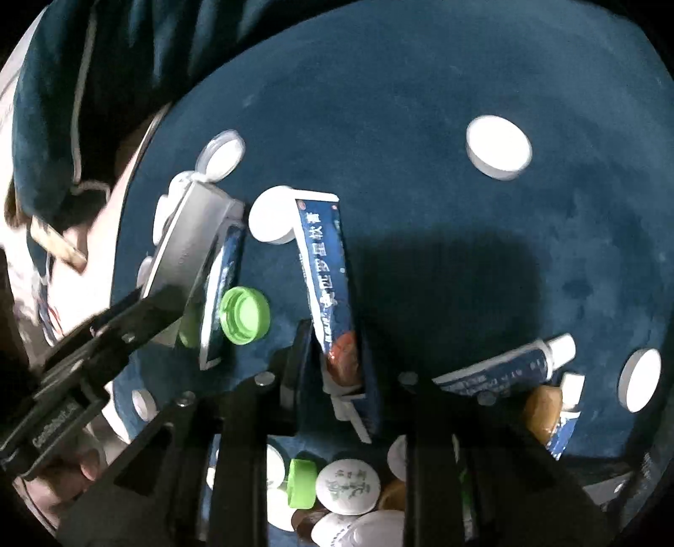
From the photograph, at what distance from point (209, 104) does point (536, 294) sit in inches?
13.28

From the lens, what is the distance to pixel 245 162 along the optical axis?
0.175 m

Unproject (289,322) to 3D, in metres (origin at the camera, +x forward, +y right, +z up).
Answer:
(0.136, -0.024, -0.027)

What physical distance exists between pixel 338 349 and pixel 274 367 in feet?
0.087

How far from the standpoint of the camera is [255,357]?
14.1 cm

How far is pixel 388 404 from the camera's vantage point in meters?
0.071

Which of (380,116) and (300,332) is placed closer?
(300,332)

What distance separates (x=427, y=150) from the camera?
122 mm

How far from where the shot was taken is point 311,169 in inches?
5.85

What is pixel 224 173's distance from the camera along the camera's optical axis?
0.177 m

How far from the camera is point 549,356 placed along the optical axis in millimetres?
73

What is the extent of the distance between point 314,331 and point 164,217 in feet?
0.539

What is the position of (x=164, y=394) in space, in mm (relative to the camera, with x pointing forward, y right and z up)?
(175, -150, -109)

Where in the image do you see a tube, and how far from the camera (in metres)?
(510, 366), 0.081 metres

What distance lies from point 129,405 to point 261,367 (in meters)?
0.232

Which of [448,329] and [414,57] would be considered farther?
[414,57]

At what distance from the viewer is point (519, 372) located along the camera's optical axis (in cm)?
7.9

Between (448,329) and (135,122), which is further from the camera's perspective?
(135,122)
